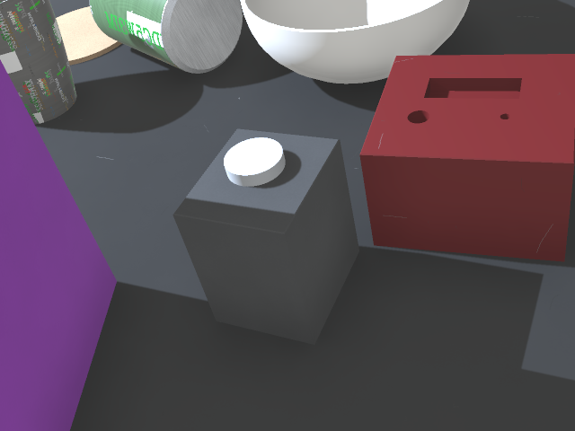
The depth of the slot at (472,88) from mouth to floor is 0.8 cm.
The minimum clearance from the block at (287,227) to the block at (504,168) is 0.8 cm.
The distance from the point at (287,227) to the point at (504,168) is 10.2 cm.
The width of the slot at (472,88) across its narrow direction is 1.8 cm.
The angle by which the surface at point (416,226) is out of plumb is 0 deg.
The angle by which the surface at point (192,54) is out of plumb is 0 deg.
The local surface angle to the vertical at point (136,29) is 8 deg.
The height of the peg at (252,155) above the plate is 0.6 cm.
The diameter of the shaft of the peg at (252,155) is 2.7 cm.
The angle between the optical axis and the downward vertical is 49 deg.
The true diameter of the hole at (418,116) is 1.1 cm.
